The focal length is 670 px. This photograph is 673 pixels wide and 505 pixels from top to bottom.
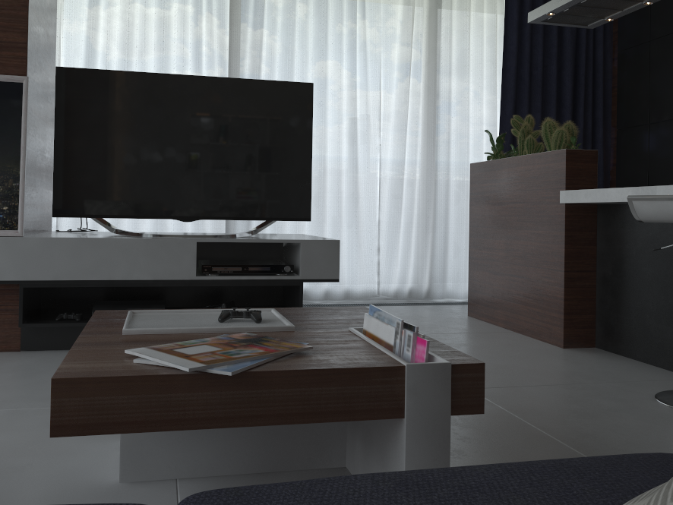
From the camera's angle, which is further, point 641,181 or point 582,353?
point 641,181

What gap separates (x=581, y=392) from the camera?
248cm

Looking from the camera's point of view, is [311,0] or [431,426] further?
[311,0]

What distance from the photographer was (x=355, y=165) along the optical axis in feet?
15.6

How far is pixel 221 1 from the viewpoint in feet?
14.8

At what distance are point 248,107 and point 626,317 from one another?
203cm

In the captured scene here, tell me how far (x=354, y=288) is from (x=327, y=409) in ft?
11.8

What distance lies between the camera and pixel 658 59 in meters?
4.75

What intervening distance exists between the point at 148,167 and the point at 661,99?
362cm

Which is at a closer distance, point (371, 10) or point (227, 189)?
point (227, 189)

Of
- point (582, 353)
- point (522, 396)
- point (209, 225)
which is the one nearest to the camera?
point (522, 396)

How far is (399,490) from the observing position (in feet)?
2.65

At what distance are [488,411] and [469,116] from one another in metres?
3.26

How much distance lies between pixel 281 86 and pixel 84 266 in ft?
4.19

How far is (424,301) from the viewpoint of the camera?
16.4ft

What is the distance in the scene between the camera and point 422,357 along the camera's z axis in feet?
4.52

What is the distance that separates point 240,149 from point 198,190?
0.94 feet

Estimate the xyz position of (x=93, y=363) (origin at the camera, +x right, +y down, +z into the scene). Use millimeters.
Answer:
(-454, 206, 1257)

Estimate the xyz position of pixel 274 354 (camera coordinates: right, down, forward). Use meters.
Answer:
(-0.12, 0.20, 1.32)

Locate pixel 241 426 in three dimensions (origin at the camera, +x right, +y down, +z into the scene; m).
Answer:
(-0.17, 0.31, 1.23)

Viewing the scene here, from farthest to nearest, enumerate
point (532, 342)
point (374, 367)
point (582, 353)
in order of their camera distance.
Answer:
point (532, 342)
point (582, 353)
point (374, 367)

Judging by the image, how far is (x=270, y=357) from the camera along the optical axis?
131 cm

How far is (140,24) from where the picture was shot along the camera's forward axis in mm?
4409
